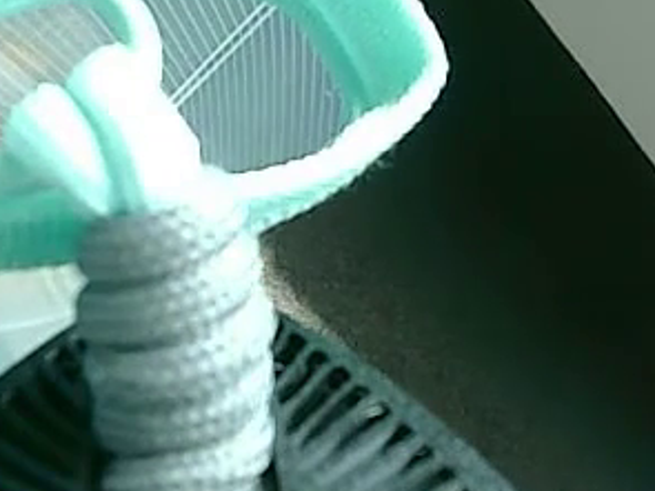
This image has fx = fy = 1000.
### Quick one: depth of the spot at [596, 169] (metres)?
The spot at [596, 169] lies at roughly 0.419 m from the camera.

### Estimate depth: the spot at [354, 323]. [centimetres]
Along the camera's viewing axis, the spot at [354, 323] is 35.2 cm out.

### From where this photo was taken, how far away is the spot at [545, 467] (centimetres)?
In this image, the depth of the spot at [545, 467] is roughly 37.0 cm.

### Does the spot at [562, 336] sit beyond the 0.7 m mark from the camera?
no

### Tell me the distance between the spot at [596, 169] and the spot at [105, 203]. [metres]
A straight line from the spot at [596, 169] to the spot at [105, 203] would be 0.359 m long.

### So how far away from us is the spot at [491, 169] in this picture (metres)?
From the viewpoint of this photo, the spot at [491, 169] is 0.395 m away.

